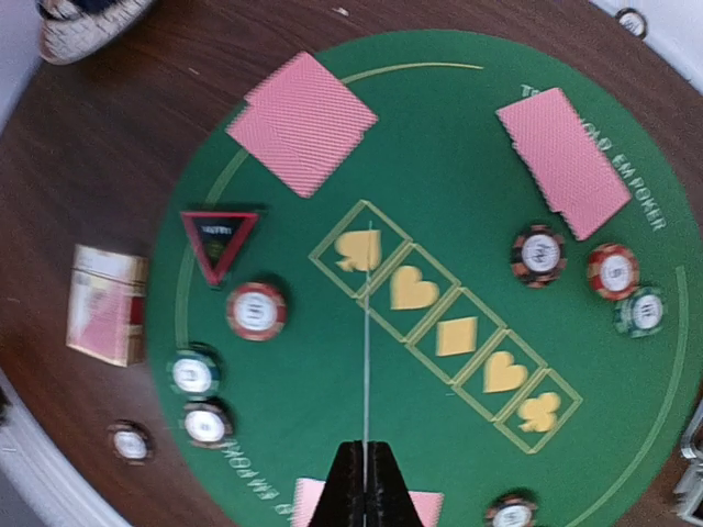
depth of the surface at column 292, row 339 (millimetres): 259
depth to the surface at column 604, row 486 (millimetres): 227
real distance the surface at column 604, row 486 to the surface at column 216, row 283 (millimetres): 359
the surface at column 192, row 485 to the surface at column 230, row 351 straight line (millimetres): 135
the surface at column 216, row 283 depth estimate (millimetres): 258
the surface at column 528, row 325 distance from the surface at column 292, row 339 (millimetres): 169
